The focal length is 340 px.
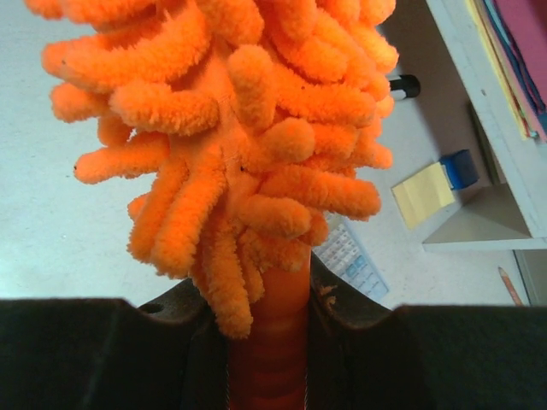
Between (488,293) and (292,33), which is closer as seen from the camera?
(292,33)

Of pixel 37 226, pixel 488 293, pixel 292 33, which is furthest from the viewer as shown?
pixel 488 293

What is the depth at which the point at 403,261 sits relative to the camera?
36.2cm

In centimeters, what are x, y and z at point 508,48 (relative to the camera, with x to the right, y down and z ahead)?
(18.7, -12.7, 26.6)

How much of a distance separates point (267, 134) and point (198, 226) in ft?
0.079

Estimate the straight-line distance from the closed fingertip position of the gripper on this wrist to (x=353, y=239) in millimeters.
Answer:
183

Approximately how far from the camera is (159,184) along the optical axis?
2.96 inches

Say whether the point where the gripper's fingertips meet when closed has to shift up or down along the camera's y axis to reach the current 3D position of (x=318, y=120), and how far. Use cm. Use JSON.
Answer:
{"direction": "up", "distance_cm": 3.7}

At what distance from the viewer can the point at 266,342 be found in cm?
9.3

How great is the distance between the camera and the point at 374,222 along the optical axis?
13.83 inches

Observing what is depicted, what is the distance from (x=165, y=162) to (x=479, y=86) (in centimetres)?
27.2

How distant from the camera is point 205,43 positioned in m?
0.066

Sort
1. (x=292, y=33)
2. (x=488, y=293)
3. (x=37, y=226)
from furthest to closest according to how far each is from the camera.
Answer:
(x=488, y=293), (x=37, y=226), (x=292, y=33)

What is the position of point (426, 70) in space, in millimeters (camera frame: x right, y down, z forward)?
(194, -175, 425)

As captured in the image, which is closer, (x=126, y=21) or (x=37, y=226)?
(x=126, y=21)

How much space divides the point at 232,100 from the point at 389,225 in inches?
12.69

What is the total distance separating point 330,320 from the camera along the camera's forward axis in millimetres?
68

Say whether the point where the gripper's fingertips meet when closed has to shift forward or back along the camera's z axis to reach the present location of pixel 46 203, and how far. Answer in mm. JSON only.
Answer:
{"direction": "forward", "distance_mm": 76}

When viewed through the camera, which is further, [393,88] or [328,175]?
[393,88]

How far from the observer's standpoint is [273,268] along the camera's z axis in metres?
0.087

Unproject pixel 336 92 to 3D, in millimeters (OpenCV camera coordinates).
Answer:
(14, -25, 74)

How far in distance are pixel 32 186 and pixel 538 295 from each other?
1.900ft

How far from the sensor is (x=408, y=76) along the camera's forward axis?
0.392m

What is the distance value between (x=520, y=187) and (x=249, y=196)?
284 mm

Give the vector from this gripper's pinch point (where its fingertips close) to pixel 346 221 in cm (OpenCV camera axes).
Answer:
(7.0, -0.5, 16.5)

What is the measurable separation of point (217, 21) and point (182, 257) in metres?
0.045

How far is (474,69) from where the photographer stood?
0.844 feet
